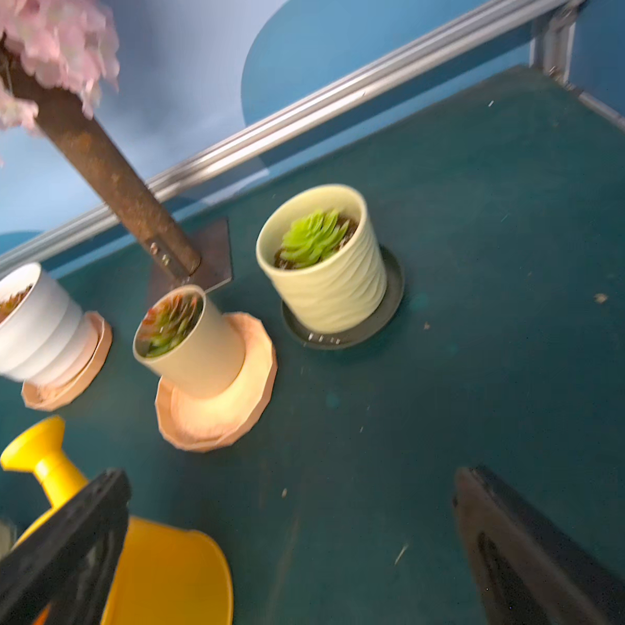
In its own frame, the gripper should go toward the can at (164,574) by 7.3 cm to the left and 14.6 cm down.
